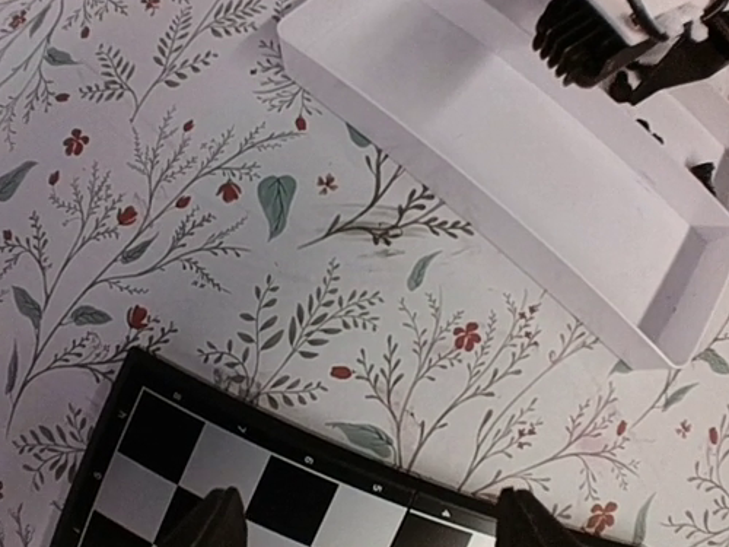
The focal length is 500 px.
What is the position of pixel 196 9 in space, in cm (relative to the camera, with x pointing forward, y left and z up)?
(26.7, 10.5, 16.3)

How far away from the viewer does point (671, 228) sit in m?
0.26

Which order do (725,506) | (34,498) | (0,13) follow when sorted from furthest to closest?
(0,13)
(725,506)
(34,498)

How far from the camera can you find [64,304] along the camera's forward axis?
22.2cm

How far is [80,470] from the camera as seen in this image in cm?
19.0

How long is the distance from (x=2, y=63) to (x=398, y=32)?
26.3cm

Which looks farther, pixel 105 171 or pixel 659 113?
pixel 659 113

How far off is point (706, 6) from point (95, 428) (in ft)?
1.04

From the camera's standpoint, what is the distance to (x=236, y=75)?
258 mm

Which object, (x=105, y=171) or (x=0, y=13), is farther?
(x=0, y=13)

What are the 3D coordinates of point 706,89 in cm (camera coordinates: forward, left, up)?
(25.5, -22.2, 11.8)

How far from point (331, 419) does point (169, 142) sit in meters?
0.17

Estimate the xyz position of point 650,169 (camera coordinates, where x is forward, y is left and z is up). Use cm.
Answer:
(25.2, -16.7, 6.0)

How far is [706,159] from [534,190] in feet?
0.46

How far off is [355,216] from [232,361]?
91 mm

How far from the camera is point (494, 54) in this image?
272mm

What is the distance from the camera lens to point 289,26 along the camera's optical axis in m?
0.24

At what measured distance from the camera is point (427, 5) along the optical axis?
0.909ft

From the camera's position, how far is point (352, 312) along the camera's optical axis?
23.3 cm

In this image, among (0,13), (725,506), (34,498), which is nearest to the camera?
(34,498)

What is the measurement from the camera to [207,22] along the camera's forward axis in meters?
0.27

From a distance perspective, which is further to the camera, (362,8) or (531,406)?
(362,8)

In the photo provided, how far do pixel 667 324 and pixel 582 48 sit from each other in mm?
165
